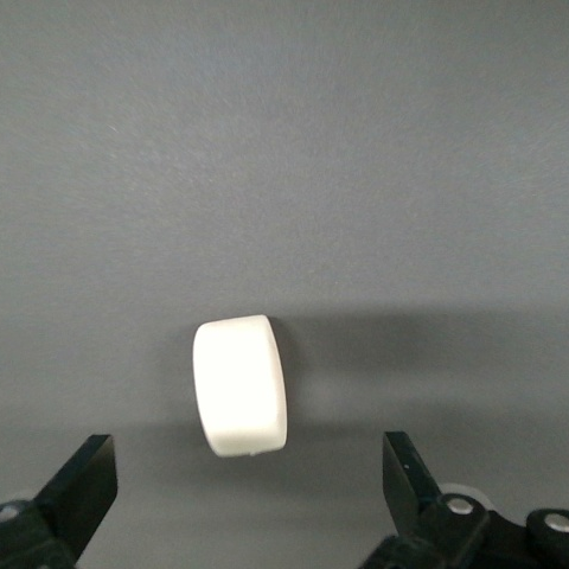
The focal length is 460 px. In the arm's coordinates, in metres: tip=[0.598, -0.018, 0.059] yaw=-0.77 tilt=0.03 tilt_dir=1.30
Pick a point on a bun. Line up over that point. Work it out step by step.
Bun: at (240, 384)
Where the gripper would land: (256, 431)
Gap right in the image ≈ -0.006 m
Gap up in the image ≈ 0.021 m
Image right, in the arm's axes = (cos(yaw), sin(yaw)) = (cos(-0.77), sin(-0.77)) = (0.718, -0.696)
Image up, in the arm's axes = (-sin(yaw), cos(yaw)) = (0.696, 0.718)
Move = gap right × image right + gap up × image up = -0.006 × (0.718, -0.696) + 0.021 × (0.696, 0.718) = (0.010, 0.019) m
Goal = tip + move = (0.598, -0.018) + (0.010, 0.019) = (0.608, 0.001) m
Length of the move = √(0.010² + 0.019²) = 0.021 m
Lined up before the move (within 0.02 m)? 0.021 ≥ 0.02, so no
